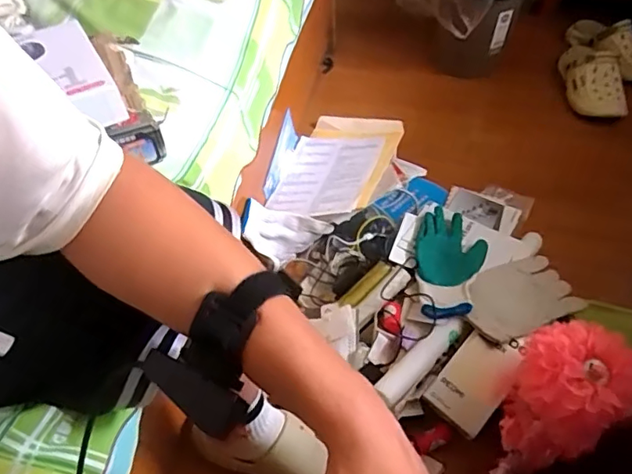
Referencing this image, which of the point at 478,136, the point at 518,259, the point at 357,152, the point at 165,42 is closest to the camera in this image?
the point at 165,42

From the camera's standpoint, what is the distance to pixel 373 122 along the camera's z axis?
1.242 m

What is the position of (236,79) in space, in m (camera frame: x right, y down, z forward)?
(-0.119, -0.236, 0.788)

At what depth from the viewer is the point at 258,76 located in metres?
0.844

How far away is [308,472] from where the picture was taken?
29.18 inches

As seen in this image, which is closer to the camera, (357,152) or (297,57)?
(357,152)

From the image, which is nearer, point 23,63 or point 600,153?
point 23,63

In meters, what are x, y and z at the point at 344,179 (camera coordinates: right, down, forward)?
(0.061, -0.122, 1.112)

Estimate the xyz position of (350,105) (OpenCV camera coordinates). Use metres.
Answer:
(0.093, -0.351, 1.398)

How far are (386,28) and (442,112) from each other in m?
0.344

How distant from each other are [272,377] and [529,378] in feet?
1.520

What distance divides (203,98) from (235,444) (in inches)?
19.72

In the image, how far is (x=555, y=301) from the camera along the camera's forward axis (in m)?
0.885

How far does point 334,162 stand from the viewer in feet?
3.847

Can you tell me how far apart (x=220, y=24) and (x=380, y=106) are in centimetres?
62.4

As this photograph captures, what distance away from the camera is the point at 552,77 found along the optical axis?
4.418 ft

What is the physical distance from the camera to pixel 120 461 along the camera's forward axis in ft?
1.671

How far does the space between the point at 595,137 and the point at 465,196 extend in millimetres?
414

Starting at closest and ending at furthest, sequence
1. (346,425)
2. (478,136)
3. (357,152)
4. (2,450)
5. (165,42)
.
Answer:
(346,425)
(2,450)
(165,42)
(357,152)
(478,136)

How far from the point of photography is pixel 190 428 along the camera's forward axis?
32.07 inches

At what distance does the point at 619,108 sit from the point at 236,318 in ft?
4.167

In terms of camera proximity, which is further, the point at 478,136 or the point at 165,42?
the point at 478,136

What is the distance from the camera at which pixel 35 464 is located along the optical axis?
450 mm
